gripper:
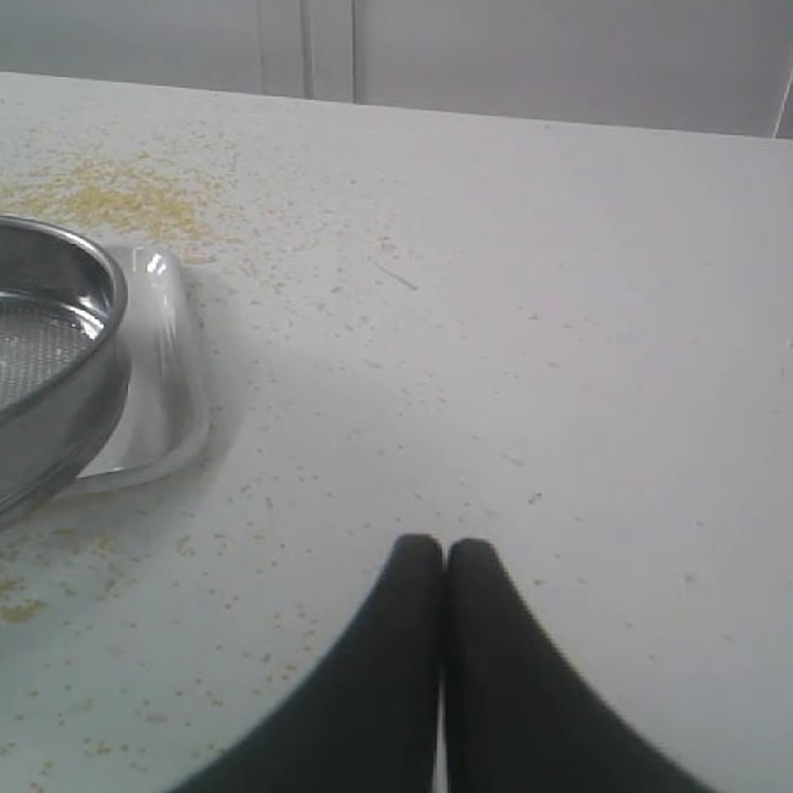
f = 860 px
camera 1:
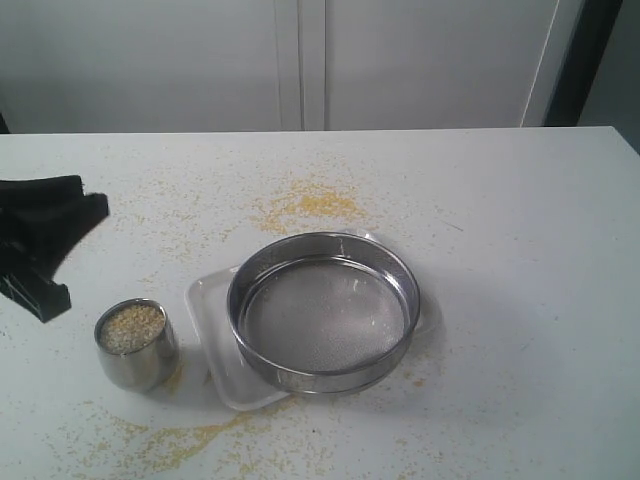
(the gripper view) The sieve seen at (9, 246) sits 356 millimeters from the gripper's fingertips.
